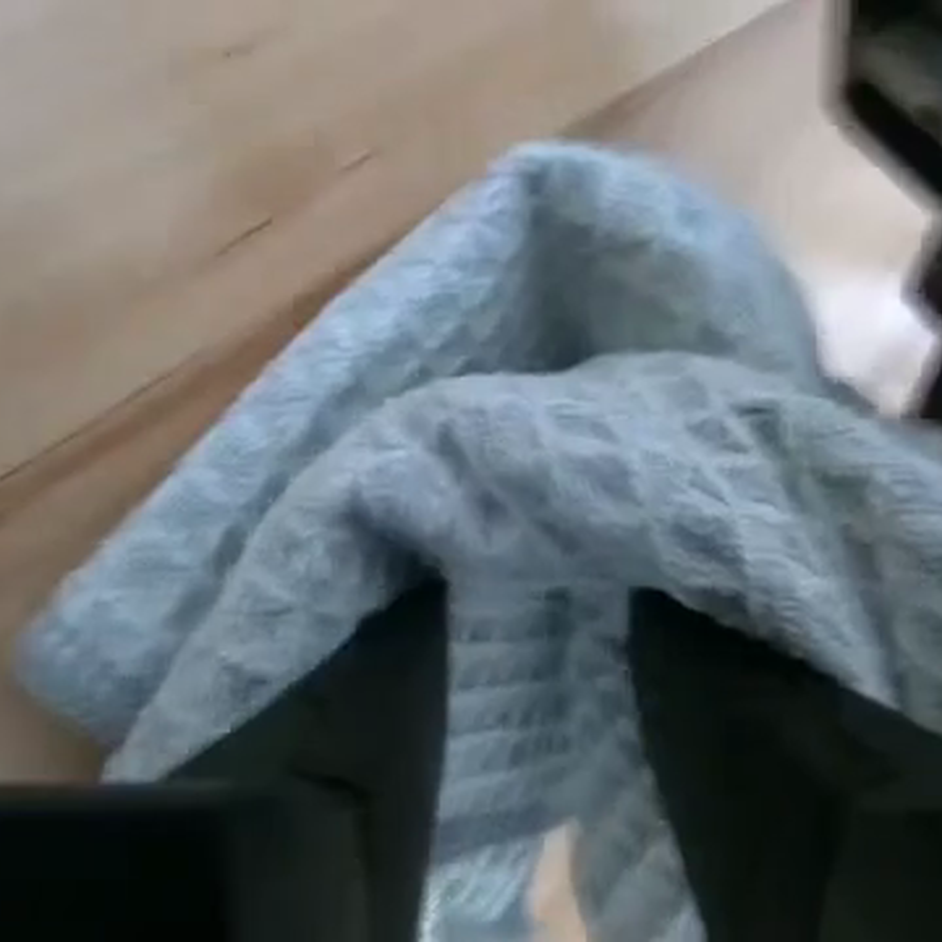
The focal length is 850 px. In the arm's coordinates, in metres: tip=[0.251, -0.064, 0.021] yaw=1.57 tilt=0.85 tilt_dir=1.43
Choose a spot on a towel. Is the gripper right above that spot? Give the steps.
Towel: at (671, 524)
Where the gripper would land: (545, 628)
Offset right in the image: about -0.007 m, after correcting for the viewing angle (in raw pixels, the point is right of the landing spot)
Offset up in the image: about 0.025 m
Image right, in the arm's axes = (cos(yaw), sin(yaw)) = (cos(1.57), sin(1.57)) = (0.001, 1.000)
Image up, in the arm's axes = (-sin(yaw), cos(yaw)) = (-1.000, 0.001)
Move = offset right * image right + offset up * image up = -0.007 * (0.001, 1.000) + 0.025 * (-1.000, 0.001) = (-0.025, -0.007) m
Goal = tip + move = (0.251, -0.064) + (-0.025, -0.007) = (0.226, -0.071) m
Distance to move = sqrt((-0.025)^2 + (-0.007)^2) = 0.026 m
Lined up (within 0.02 m)? 0.026 >= 0.02, so no
